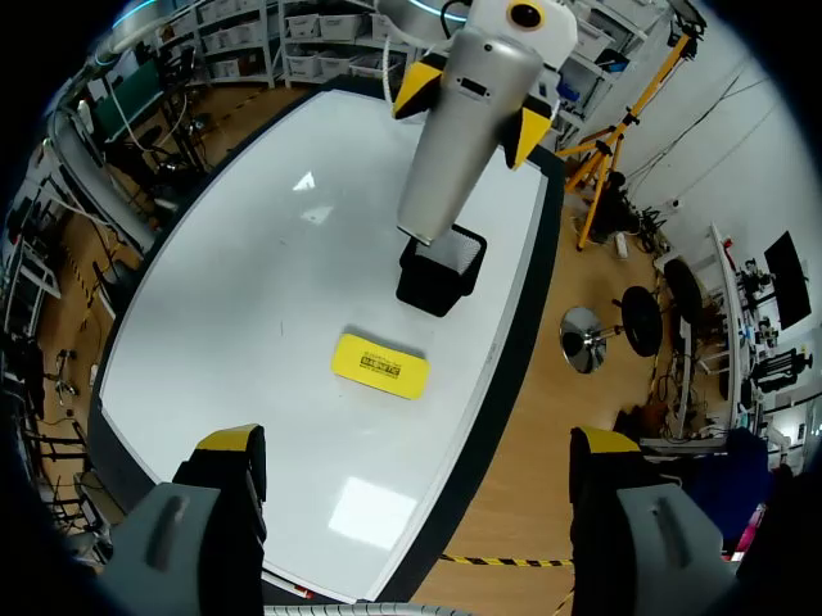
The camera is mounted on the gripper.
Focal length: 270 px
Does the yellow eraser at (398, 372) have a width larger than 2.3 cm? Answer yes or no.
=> Yes.
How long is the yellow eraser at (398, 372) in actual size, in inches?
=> 4.2 in, roughly.
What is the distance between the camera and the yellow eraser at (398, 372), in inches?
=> Roughly 12.0 in from the viewpoint.
